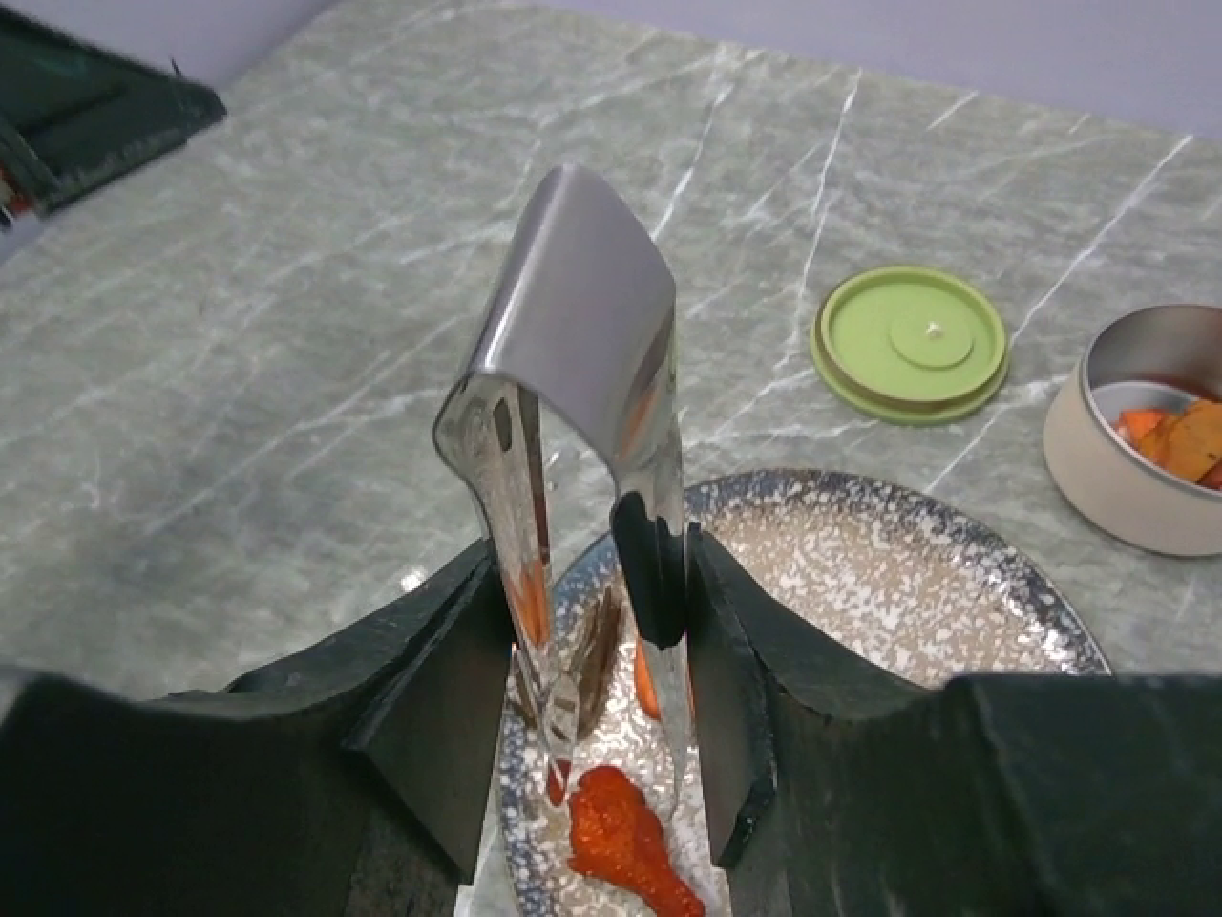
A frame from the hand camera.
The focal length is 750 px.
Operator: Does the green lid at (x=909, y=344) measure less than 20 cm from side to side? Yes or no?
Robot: yes
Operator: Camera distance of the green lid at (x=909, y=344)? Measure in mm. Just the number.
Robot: 441
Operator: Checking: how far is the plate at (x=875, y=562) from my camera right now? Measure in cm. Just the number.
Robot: 37.6
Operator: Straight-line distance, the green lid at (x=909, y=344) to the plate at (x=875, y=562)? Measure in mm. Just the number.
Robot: 142
